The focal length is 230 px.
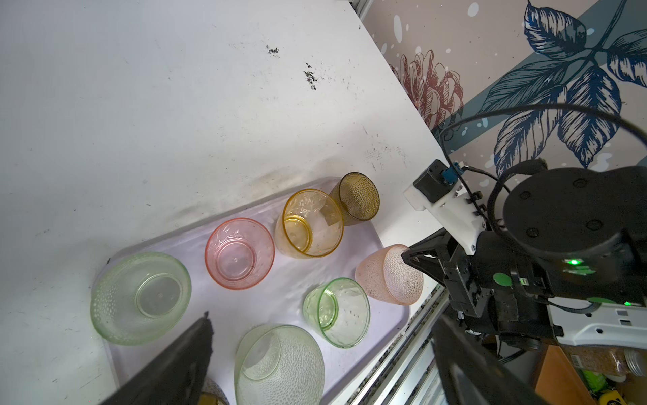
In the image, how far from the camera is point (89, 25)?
341 mm

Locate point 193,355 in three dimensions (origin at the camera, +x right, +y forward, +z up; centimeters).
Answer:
(-4.6, 8.1, -5.2)

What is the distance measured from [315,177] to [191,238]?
219mm

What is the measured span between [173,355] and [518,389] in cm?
10.0

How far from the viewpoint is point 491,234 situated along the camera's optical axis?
23.6 centimetres

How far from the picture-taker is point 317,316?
0.872ft

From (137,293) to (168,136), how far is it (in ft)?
0.667

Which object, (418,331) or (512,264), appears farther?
(418,331)

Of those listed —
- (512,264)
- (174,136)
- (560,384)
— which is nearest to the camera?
(512,264)

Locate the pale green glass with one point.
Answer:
(140, 298)

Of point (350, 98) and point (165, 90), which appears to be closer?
point (165, 90)

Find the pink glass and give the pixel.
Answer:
(239,252)

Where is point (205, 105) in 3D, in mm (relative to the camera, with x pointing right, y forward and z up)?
(-193, 377, 142)

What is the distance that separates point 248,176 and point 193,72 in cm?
19.5

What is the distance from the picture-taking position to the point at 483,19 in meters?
0.501

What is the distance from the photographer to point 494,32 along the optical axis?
495 mm

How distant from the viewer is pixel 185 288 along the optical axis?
0.221 m

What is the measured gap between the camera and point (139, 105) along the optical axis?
1.097ft

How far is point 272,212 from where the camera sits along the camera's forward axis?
0.362m
